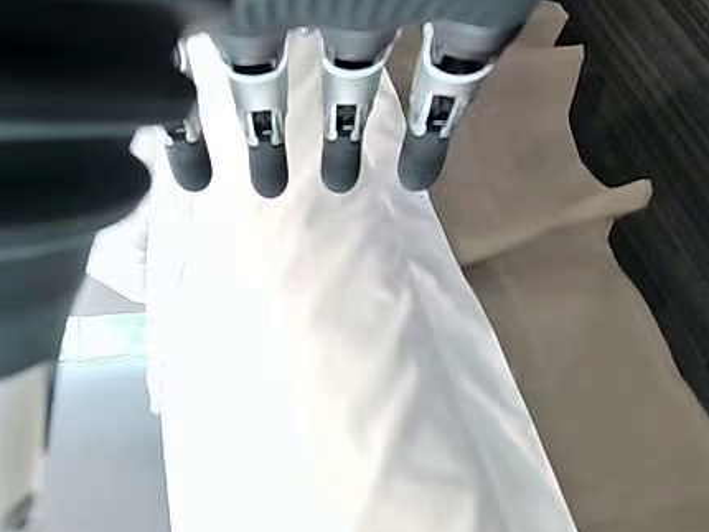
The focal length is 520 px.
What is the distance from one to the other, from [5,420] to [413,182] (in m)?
0.129

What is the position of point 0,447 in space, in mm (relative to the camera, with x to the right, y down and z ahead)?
(-54, 28, 71)

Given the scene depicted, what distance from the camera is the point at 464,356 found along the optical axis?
15.02 inches

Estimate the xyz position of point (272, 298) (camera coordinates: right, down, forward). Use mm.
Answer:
(-61, 25, 384)

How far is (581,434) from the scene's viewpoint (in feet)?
1.368

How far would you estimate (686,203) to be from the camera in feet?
2.286

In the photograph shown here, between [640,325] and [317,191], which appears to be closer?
[317,191]

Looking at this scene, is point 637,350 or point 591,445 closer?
point 591,445

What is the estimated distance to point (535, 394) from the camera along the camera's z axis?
414 millimetres

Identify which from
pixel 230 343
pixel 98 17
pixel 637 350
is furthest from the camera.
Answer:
pixel 637 350

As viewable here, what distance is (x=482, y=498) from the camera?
0.341 m

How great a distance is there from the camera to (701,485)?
444 mm

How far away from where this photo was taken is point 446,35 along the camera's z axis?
110 mm

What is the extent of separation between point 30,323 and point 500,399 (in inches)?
14.05

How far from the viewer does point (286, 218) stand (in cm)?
40.2

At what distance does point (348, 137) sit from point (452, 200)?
1.087 feet

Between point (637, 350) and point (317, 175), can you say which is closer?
point (317, 175)

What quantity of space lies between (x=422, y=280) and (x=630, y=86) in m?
0.512

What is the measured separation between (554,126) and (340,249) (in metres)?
0.287

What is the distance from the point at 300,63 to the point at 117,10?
16.22 inches

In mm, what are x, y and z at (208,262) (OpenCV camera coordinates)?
(-126, -2, 436)

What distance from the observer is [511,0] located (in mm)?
97

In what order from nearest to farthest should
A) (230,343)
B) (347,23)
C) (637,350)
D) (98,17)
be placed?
(98,17) → (347,23) → (230,343) → (637,350)
